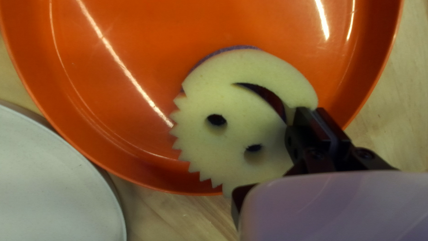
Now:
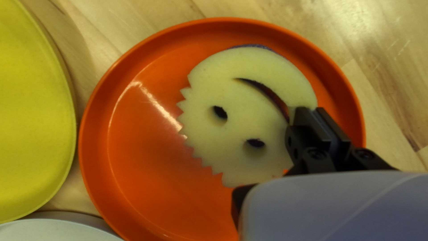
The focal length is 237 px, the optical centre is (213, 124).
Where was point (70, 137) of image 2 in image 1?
out of view
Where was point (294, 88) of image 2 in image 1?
moved
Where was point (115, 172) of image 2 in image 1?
[53, 38]
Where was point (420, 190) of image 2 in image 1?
on the gripper
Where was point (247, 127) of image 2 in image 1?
moved
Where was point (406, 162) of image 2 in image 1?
[424, 74]
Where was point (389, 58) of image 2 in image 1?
out of view
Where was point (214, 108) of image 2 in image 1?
moved
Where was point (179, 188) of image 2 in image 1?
[144, 79]
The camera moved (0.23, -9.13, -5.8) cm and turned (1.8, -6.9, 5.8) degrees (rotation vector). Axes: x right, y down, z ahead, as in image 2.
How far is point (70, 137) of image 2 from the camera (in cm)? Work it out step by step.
In image 1: out of view, so can't triangulate
Depth by eye ≈ 22.2 cm
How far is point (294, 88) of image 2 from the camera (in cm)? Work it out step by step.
In image 1: it moved, so can't triangulate
Depth by eye ≈ 14.7 cm
